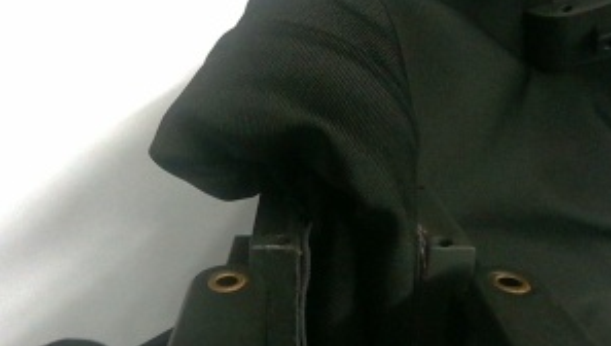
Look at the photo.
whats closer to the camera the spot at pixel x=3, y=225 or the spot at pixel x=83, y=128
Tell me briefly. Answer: the spot at pixel x=3, y=225
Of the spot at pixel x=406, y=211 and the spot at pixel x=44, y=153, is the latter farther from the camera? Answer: yes
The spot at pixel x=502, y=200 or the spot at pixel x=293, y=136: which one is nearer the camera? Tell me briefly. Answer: The spot at pixel x=293, y=136, it seems.
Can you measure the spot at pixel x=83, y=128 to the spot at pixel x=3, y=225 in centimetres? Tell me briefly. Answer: Estimated: 4.3cm.
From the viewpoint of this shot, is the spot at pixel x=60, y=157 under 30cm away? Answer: yes
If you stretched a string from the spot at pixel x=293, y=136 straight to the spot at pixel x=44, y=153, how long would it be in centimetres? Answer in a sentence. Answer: I'd say 11.2cm.
